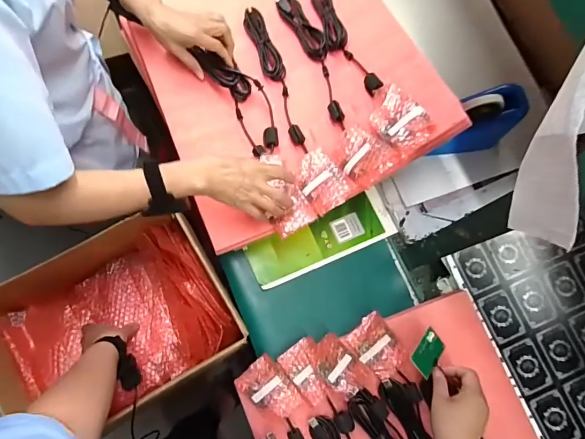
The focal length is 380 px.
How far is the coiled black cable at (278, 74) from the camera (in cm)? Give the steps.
Endpoints: (248, 8), (306, 153)
Actual span ~ 27.9 cm
Apparent span = sqrt((306 - 248)**2 + (153 - 8)**2) = 156 px
Distance = focal length * actual span / apparent span = 380 * 27.9 / 156 = 68.0 cm
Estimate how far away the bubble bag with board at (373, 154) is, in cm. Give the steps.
Endpoints: (342, 131), (391, 173)
Actual span ~ 10.3 cm
Apparent span = sqrt((391 - 342)**2 + (173 - 131)**2) = 65 px
Distance = focal length * actual span / apparent span = 380 * 10.3 / 65 = 60.2 cm
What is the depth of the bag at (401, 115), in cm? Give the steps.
Endpoints: (375, 93), (430, 137)
Actual span ~ 10.8 cm
Apparent span = sqrt((430 - 375)**2 + (137 - 93)**2) = 70 px
Distance = focal length * actual span / apparent span = 380 * 10.8 / 70 = 58.6 cm
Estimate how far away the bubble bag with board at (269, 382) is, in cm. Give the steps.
Endpoints: (246, 370), (292, 415)
Actual span ~ 10.8 cm
Apparent span = sqrt((292 - 246)**2 + (415 - 370)**2) = 64 px
Distance = focal length * actual span / apparent span = 380 * 10.8 / 64 = 64.1 cm
